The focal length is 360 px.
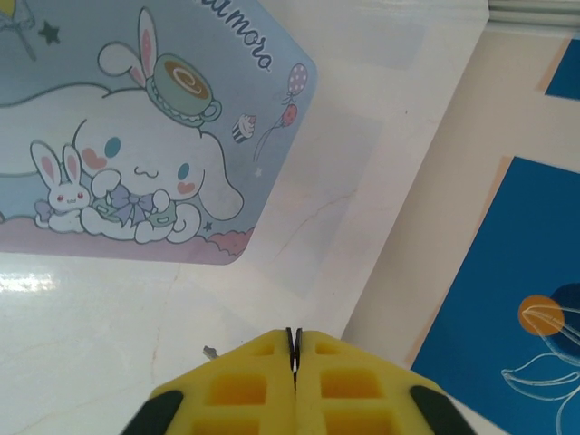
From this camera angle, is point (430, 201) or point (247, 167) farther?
point (430, 201)

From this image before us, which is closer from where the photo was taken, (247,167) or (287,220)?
(247,167)

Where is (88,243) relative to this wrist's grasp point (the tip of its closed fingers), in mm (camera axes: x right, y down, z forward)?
(-83, -24, 48)

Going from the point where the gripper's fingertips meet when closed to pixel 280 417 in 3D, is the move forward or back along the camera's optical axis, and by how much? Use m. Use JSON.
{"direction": "back", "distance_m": 0.037}

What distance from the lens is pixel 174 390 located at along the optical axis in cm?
6.4

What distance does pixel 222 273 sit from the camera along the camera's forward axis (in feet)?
1.085

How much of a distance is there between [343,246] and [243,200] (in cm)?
33.6

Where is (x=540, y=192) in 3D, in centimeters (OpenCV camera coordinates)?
(41.0, -3.8, 57.9)

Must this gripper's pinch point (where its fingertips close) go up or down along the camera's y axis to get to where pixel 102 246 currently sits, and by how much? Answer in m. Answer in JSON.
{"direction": "up", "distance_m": 0.022}

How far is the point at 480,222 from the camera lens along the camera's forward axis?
61.6 cm

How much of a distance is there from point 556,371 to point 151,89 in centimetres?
66.7

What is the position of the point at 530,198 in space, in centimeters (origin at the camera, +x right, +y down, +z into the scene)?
(39.7, -2.7, 58.4)

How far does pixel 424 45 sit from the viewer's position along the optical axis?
46.8cm

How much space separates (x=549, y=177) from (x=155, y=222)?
64.0 centimetres

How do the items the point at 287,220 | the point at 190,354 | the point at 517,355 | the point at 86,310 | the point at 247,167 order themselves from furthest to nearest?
the point at 517,355
the point at 287,220
the point at 190,354
the point at 86,310
the point at 247,167

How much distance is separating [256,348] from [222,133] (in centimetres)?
11.7

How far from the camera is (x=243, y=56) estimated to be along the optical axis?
0.162m

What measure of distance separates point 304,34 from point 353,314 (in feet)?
1.806

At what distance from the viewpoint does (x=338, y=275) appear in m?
0.542

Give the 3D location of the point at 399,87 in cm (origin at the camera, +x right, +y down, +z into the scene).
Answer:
(14.0, -16.5, 45.8)

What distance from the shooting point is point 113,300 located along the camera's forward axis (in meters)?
0.250

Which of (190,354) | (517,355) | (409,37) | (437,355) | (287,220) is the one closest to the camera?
(190,354)

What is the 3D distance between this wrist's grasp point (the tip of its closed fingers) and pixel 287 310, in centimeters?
37.7

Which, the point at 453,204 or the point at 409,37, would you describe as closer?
the point at 409,37

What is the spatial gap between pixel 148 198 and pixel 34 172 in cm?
4.4

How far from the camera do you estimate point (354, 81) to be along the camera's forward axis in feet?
1.235

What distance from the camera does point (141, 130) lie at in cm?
14.0
